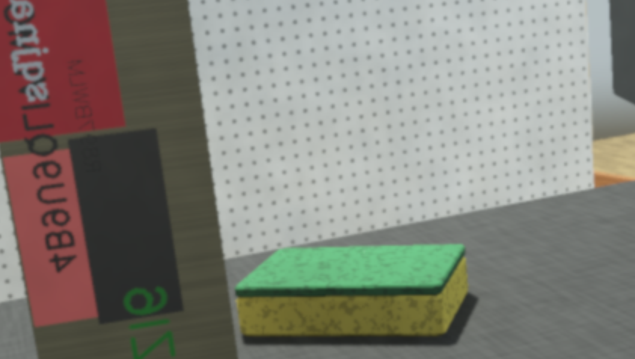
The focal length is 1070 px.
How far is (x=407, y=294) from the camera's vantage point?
547 mm

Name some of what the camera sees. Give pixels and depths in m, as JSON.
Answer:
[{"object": "sponge", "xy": [353, 291], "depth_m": 0.556}]

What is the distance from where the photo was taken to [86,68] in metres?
0.302

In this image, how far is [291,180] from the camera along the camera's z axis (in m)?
1.064

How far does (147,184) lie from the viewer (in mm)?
310

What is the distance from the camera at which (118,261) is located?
0.313m

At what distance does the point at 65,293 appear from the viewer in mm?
312

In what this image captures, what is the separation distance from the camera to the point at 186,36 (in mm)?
305
